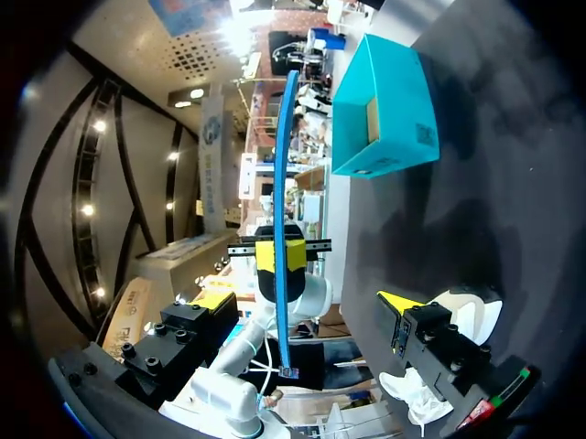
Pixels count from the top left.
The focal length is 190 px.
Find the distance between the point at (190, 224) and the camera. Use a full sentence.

The z-distance from the camera to the point at (190, 224) is 6.429 m.

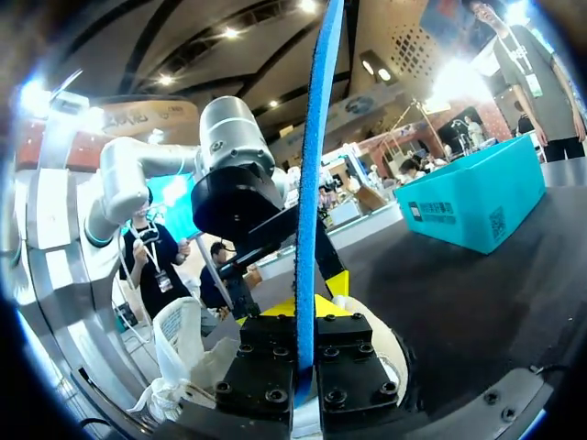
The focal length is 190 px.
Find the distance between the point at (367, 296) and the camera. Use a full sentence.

The z-distance from the camera to the point at (367, 296) is 0.321 m.

